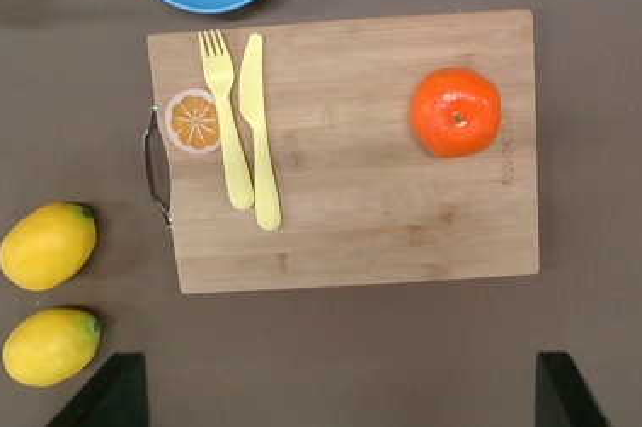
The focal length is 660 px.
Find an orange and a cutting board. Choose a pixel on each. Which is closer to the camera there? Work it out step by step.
Orange: at (457, 102), depth ≈ 51.9 cm
Cutting board: at (377, 211), depth ≈ 59.3 cm
Comparison: 51.9 < 59.3
Answer: orange
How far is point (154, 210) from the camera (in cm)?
60.9
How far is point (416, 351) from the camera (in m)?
0.63
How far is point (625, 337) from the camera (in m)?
0.62
